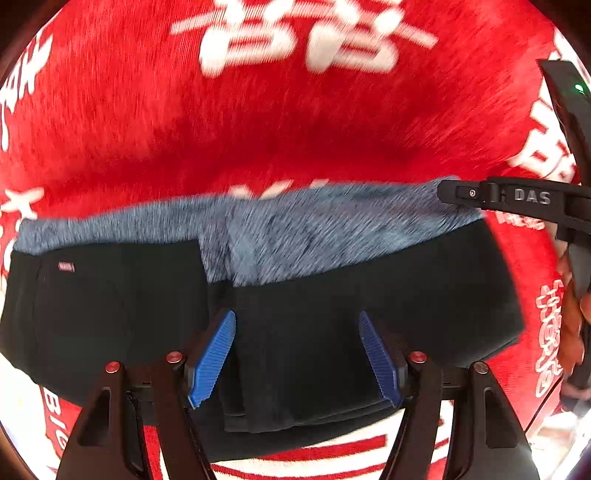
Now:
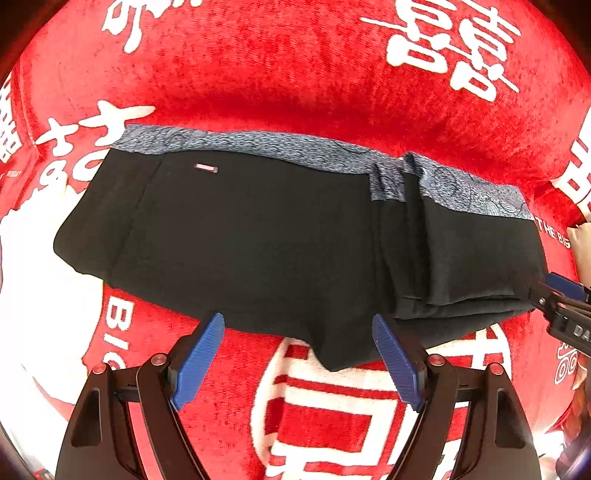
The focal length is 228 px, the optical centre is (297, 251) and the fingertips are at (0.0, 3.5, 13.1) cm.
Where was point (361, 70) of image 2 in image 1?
[178, 99]
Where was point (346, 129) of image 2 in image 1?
[201, 169]
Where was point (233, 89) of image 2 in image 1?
[81, 165]
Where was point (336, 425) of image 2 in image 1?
out of view
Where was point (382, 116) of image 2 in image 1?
[232, 142]
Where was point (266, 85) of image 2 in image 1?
[102, 152]
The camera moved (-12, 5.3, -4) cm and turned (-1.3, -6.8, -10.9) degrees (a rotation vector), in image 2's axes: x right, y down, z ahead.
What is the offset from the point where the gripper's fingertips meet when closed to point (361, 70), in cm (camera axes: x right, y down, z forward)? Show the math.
Match in image 1: (178, 99)
Lens distortion: too large to triangulate
Depth ≈ 17.6 cm
Right of the camera ≈ 6.8 cm
Down from the camera ≈ -18.9 cm
Offset = (right, down, depth) − fingertips = (6.8, -18.9, 17.6) − (0.0, 3.5, 13.1) = (6.8, -22.4, 4.5) cm
Between the fingers? no
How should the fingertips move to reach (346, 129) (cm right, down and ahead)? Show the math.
Match in image 1: (201, 169)
Lens distortion: too large to triangulate
Depth ≈ 25.7 cm
Right of the camera ≈ 6.3 cm
Down from the camera ≈ -15.6 cm
Offset = (right, down, depth) − fingertips = (6.3, -15.6, 25.7) − (0.0, 3.5, 13.1) = (6.3, -19.1, 12.6) cm
Between the fingers? no
